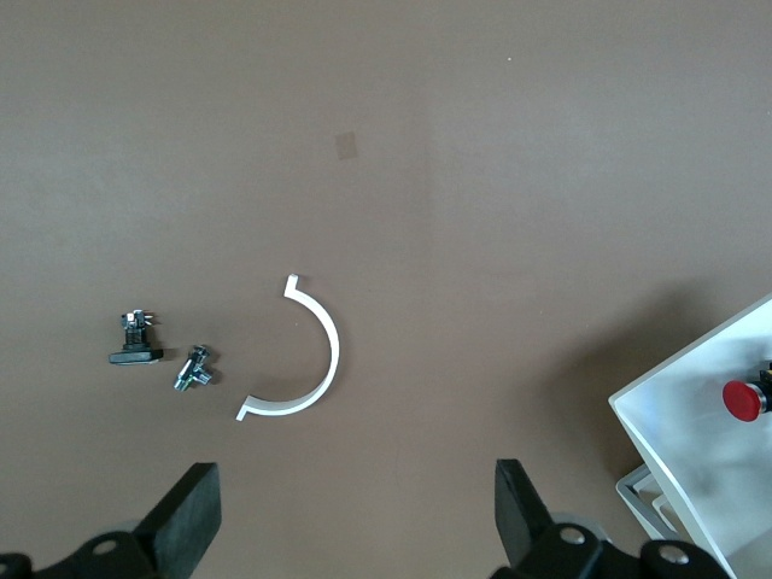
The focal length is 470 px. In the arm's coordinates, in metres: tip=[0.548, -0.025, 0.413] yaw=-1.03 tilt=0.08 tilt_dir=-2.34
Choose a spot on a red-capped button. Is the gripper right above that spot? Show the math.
Red-capped button: pixel (743, 401)
Going straight down, the gripper lands at: (374, 290)
Offset right in the picture ≈ 0.344 m
Offset up in the picture ≈ -0.085 m
Picture right, in the arm's axes = (cos(yaw), sin(yaw)) = (cos(-1.03), sin(-1.03)) = (0.515, -0.857)
Picture up, in the arm's axes = (-sin(yaw), cos(yaw)) = (0.857, 0.515)
Move = offset right × picture right + offset up × picture up = 0.344 × (0.515, -0.857) + (-0.085) × (0.857, 0.515) = (0.104, -0.339) m
Target = tip + move = (0.548, -0.025) + (0.104, -0.339) = (0.652, -0.364) m
Distance to move = √(0.104² + (-0.339)²) = 0.355 m
Lined up (within 0.02 m)? 0.355 ≥ 0.02, so no
